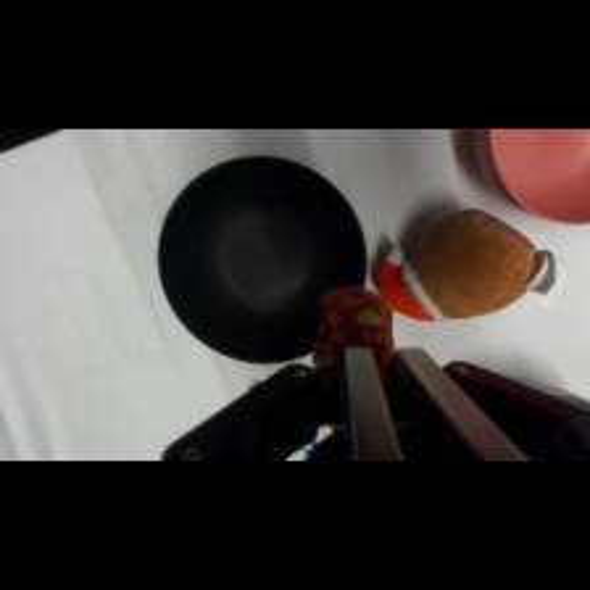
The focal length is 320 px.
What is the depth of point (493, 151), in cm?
24.7
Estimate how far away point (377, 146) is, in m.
0.301
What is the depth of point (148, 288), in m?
0.328
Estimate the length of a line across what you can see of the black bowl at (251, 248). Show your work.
True size ≈ 17.1 cm
Edges: (195, 335), (322, 177)
Size in the image = √((322 - 195)² + (335 - 177)²) = 203 px
